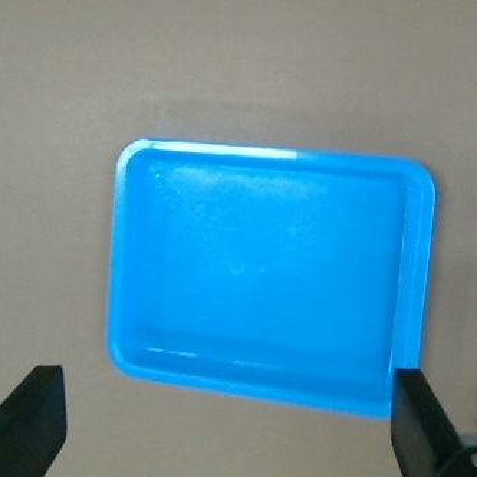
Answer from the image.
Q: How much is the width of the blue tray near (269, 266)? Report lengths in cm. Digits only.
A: 33
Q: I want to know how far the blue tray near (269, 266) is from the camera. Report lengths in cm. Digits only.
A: 60
